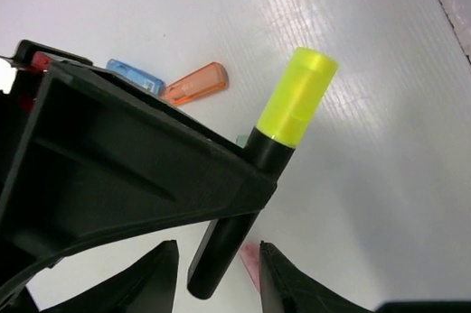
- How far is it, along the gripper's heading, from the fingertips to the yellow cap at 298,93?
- The yellow cap at 298,93: 2.0 centimetres.
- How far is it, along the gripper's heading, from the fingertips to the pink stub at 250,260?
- The pink stub at 250,260: 12.6 centimetres.
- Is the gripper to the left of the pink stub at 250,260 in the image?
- yes
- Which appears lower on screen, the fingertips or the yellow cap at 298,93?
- The fingertips are lower in the shot.
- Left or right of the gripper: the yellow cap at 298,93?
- The yellow cap at 298,93? right.
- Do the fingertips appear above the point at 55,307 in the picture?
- Yes.
